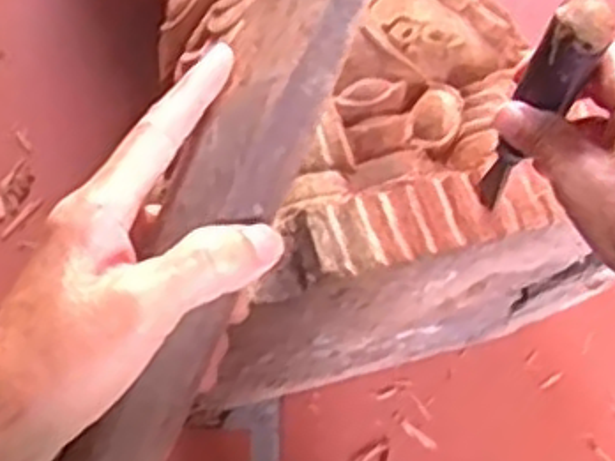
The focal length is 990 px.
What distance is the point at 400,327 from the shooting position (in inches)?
24.23

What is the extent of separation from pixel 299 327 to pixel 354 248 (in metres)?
0.077

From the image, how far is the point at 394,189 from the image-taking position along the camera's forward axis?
0.526m

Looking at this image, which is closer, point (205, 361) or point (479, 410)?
point (205, 361)

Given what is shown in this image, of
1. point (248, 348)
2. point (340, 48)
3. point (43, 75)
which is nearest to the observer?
point (340, 48)

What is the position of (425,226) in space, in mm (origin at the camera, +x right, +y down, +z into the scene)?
(61, -2, 515)

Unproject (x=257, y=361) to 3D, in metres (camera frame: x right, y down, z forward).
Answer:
(-0.030, 0.078, 0.599)

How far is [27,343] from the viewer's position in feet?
1.092

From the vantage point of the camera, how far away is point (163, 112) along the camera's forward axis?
370 millimetres

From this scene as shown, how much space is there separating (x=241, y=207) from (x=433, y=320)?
283mm

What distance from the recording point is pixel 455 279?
21.81 inches

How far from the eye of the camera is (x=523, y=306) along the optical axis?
649 mm

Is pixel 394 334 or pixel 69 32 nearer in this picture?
pixel 394 334

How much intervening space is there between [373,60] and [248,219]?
0.223 m

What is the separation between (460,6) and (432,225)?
0.158 metres

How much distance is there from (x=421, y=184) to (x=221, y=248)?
201 mm

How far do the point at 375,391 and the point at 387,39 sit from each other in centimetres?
26.1

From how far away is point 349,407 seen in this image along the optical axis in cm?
69.9

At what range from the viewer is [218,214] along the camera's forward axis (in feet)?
1.198

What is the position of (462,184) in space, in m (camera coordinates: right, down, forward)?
(0.082, -0.024, 0.520)

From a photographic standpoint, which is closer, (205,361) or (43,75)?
(205,361)

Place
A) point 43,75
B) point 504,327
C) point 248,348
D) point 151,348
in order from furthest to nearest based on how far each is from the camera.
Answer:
point 43,75 > point 504,327 > point 248,348 > point 151,348

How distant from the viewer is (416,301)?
0.578 m
